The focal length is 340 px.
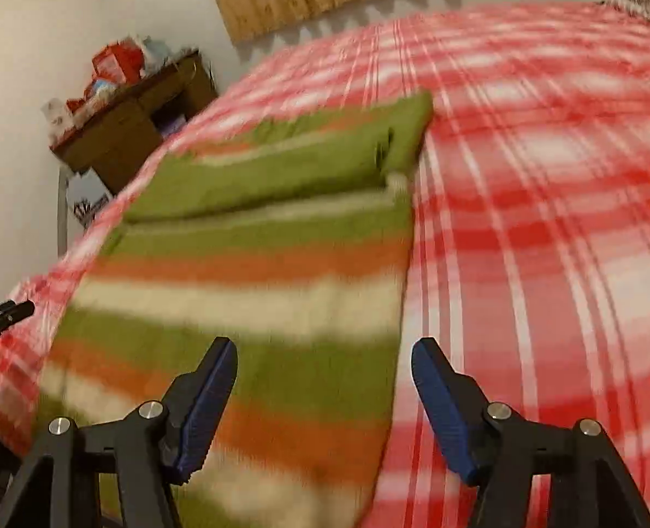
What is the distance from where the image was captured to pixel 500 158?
256 millimetres

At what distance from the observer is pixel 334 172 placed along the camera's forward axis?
29.2 cm

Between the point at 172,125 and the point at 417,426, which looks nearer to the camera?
the point at 417,426

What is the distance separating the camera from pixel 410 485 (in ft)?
0.41

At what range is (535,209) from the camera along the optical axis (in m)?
0.20

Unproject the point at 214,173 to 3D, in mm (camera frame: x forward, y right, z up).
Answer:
(418, -145, 119)

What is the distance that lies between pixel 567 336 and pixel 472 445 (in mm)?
117

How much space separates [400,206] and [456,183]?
55 millimetres

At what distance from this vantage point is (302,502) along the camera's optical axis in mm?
136

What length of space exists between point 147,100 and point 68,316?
5.790ft

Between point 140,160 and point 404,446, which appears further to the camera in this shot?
point 140,160

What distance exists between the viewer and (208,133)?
0.61 m

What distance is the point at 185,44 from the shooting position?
195.7 centimetres

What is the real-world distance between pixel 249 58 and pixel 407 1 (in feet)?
3.77

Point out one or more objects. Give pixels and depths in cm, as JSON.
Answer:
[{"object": "bed", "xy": [565, 207], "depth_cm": 19.2}, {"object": "striped sweater", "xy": [259, 295], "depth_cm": 24.0}]

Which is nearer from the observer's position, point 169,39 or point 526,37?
point 526,37

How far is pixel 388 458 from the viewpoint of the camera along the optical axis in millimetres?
140

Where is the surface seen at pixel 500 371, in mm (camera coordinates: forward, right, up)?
(143, 85, -53)
